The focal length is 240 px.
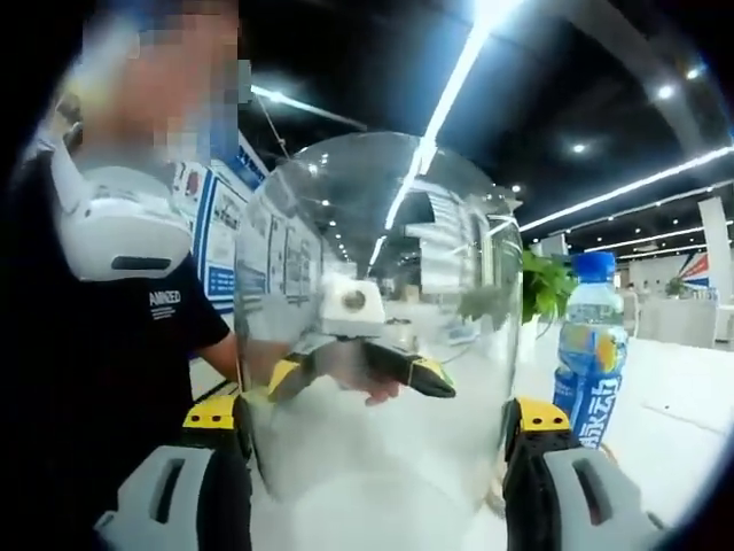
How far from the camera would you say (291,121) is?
227.9 centimetres

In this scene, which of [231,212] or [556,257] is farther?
[556,257]

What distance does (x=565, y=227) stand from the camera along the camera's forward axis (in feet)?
12.712

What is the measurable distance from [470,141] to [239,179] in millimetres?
2735

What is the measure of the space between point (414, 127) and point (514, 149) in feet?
4.399

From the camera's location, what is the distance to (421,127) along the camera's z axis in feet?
7.834

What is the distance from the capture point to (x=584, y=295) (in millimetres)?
141

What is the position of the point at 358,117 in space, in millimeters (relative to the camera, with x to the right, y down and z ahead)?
(-212, -1885, 2303)

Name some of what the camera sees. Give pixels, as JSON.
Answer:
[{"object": "clear dome cover", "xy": [379, 321]}, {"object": "Mizone bottle", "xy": [591, 350]}]

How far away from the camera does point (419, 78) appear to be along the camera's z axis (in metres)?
1.646

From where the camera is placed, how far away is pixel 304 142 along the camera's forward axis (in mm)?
2753

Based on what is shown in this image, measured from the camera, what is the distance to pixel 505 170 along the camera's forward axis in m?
2.893

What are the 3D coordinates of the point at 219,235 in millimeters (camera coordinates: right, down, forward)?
(-1414, -421, 1822)

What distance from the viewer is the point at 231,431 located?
0.212 feet

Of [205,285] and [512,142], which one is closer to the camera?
[205,285]

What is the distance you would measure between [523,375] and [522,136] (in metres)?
2.954

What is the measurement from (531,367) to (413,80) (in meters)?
2.431

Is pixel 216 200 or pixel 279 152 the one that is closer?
pixel 216 200
